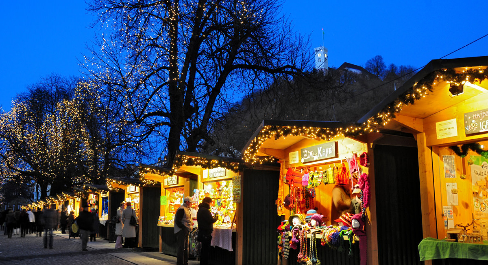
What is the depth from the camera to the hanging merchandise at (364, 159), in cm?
699.2
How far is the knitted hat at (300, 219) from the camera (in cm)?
849.6
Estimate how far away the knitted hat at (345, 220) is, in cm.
729.7
